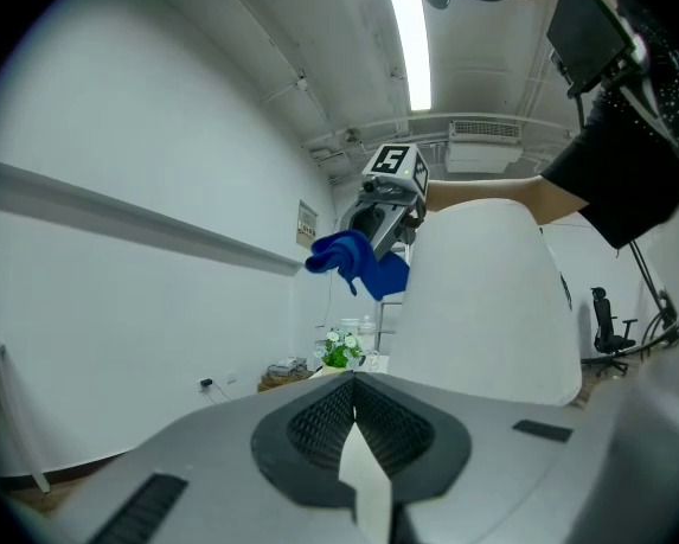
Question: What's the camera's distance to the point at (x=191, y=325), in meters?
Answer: Around 1.035 m.

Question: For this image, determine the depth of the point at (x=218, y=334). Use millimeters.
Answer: 1216 mm.

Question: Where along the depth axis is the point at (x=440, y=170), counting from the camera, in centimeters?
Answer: It's 222.3 cm away.

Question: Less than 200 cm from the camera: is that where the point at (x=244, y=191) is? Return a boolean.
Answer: true

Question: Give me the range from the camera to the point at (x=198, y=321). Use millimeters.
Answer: Approximately 1087 mm.

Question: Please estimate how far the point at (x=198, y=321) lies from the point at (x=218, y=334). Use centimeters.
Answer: About 19.7 cm apart.

